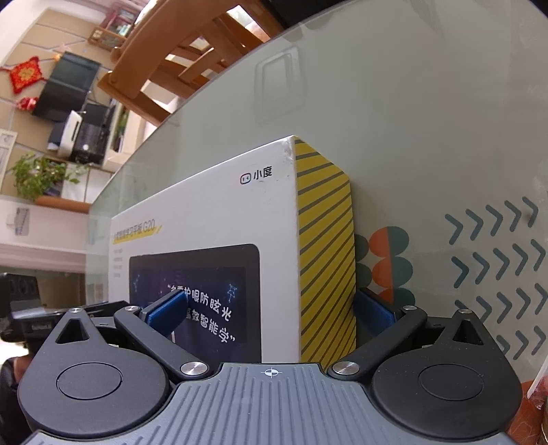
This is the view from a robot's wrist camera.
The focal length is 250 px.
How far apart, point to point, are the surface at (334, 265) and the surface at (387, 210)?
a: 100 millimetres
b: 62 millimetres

b

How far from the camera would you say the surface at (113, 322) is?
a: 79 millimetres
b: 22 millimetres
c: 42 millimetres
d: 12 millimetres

a

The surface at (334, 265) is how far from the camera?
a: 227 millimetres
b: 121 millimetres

b

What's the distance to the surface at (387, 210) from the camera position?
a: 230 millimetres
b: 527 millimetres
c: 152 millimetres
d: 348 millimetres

c

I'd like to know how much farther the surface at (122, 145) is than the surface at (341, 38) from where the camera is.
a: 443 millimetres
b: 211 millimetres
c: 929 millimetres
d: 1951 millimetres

d

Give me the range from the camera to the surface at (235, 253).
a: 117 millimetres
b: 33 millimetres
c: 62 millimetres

a

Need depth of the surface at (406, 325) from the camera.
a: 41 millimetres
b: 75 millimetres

b

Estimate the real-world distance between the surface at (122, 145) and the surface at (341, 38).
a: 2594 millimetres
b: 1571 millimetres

a

